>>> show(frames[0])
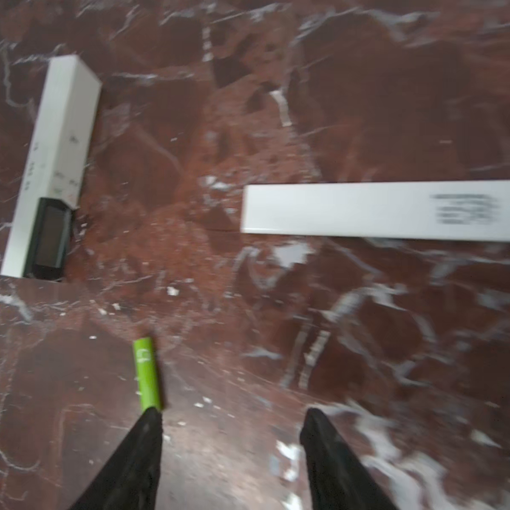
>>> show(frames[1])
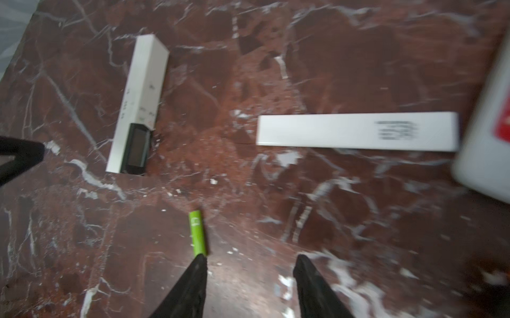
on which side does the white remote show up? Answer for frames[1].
left

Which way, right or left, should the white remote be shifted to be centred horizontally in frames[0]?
right

